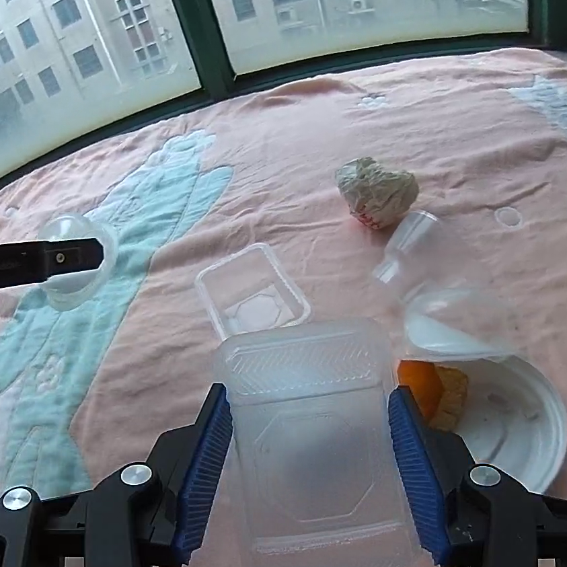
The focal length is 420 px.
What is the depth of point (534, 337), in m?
0.23
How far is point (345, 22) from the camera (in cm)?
58.6
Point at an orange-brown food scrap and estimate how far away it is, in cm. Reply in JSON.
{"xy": [416, 373], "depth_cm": 19.5}
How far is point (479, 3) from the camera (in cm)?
56.6
